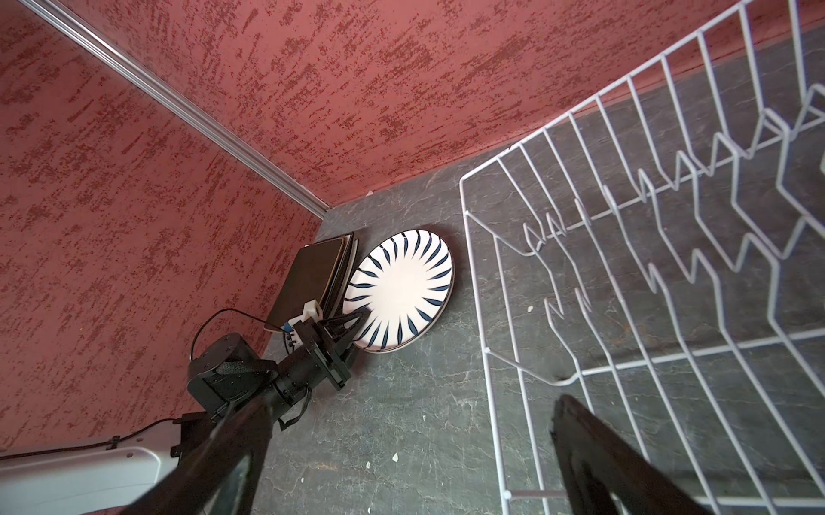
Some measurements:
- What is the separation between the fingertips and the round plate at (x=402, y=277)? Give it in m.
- 0.403 m
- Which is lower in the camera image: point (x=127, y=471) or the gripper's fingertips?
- point (x=127, y=471)
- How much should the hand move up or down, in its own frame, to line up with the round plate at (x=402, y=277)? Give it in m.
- 0.176 m down
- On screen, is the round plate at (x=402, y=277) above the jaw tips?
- yes
